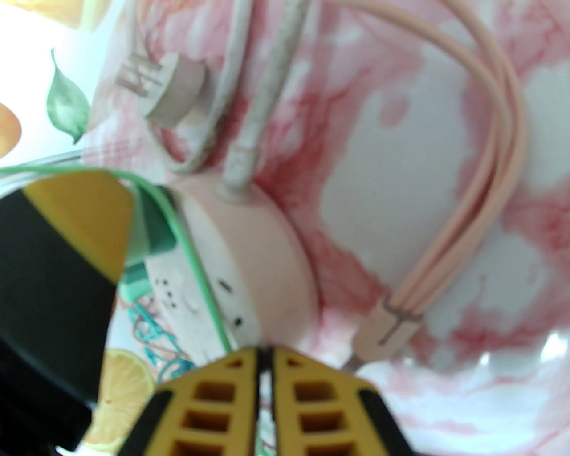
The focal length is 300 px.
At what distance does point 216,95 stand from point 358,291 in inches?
3.62

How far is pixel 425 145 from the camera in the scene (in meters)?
0.064

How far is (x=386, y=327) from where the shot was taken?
0.077 m

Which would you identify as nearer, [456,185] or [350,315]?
[456,185]

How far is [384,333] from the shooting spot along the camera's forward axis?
0.256ft

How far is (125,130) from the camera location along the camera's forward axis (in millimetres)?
229

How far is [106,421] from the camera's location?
477 mm

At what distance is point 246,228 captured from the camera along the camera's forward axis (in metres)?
0.094

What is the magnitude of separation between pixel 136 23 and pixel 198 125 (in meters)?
0.131

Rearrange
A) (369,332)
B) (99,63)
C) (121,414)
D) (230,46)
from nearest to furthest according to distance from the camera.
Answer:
(369,332) → (230,46) → (99,63) → (121,414)

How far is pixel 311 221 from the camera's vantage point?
99 mm

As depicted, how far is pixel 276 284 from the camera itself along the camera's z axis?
0.092 metres

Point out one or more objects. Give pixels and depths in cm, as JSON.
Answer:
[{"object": "round pink socket", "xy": [262, 262], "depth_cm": 9.2}]

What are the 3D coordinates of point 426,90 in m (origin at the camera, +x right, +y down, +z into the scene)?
(0.039, -0.030, 0.059)

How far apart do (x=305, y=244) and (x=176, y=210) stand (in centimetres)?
4.6

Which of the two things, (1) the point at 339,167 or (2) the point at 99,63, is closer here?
(1) the point at 339,167

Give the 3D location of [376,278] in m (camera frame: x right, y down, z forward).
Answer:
(0.033, 0.019, 0.084)

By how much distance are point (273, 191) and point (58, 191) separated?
73 millimetres
